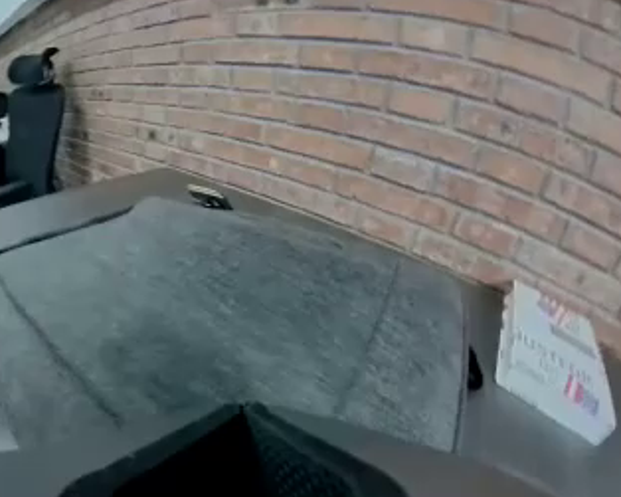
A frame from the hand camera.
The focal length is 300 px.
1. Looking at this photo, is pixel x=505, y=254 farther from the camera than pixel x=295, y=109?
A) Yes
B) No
B
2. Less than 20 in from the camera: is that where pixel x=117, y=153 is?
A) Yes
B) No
B
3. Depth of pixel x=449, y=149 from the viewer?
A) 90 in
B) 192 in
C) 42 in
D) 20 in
D
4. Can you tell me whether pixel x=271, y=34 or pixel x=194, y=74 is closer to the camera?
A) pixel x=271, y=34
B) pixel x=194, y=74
A
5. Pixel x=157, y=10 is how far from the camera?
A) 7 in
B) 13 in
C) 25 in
C
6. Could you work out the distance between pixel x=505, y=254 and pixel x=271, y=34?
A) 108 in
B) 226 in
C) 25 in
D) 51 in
C
